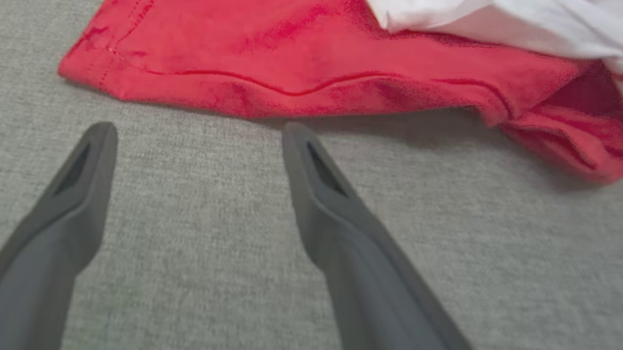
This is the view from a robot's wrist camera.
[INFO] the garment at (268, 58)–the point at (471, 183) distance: 7.9 centimetres
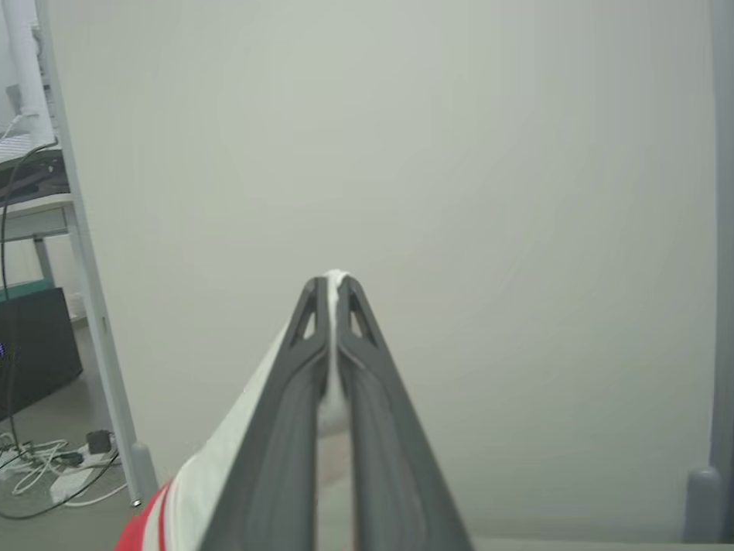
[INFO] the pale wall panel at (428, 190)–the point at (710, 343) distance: 42.5 centimetres
